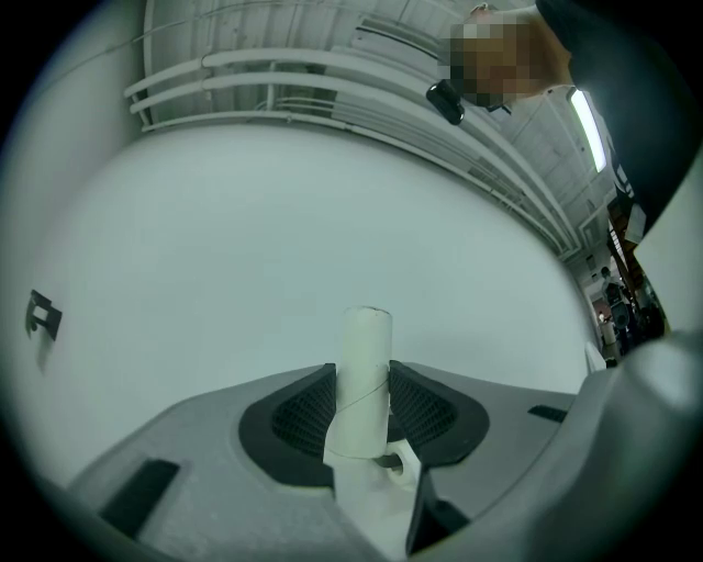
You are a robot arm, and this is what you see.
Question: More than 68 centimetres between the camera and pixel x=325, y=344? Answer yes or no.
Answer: No.

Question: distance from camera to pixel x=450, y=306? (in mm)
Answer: Close to 453 millimetres.

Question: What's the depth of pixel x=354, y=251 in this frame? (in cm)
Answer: About 43.9 centimetres from the camera.

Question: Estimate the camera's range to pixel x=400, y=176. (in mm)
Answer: Estimated at 801 millimetres.

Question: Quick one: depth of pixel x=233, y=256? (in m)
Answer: 0.331 metres from the camera.

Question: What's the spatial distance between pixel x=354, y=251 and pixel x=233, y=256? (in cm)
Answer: Best guess: 29.9 centimetres.

